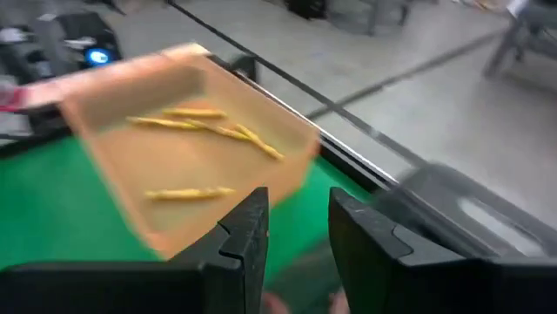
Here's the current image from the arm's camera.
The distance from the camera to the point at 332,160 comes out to 0.3 meters.
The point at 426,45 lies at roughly 2.7 meters from the camera.
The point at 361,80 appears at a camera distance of 2.2 meters.
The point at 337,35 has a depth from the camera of 2.8 meters.
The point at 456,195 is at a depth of 0.2 meters.
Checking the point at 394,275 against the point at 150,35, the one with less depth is the point at 394,275.
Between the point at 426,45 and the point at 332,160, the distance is 2.9 meters.
